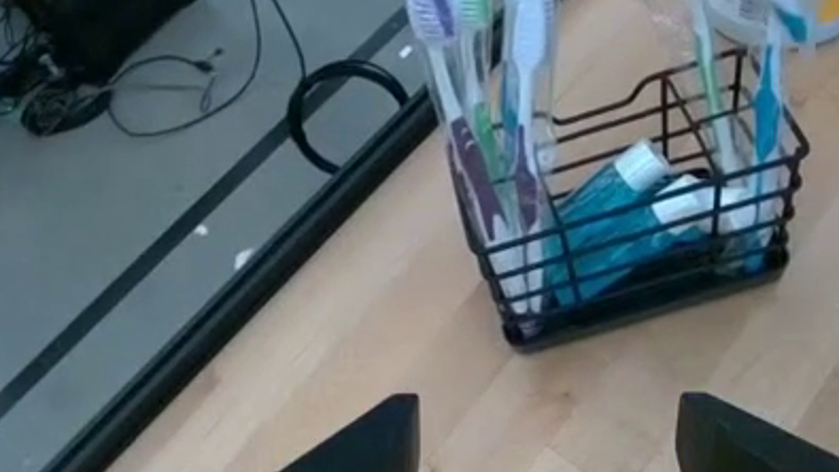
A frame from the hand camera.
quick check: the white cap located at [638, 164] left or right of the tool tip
right
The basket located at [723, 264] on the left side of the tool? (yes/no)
no
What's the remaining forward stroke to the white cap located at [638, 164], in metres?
approx. 0.252 m
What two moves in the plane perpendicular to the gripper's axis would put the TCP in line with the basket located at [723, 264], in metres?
right 0.113 m, down 0.050 m
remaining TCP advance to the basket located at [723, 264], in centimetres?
approx. 24.2 cm
